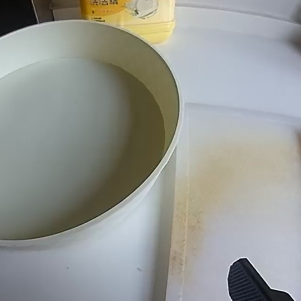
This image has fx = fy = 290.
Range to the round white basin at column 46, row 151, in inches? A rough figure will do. 12 in
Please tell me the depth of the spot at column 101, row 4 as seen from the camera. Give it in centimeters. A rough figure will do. 36 cm
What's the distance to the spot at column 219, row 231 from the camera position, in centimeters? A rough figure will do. 27 cm
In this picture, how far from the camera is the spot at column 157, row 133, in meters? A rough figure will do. 0.31 m
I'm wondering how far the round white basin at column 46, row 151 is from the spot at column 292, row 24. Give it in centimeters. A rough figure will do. 47 cm
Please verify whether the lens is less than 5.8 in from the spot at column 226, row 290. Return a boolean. False
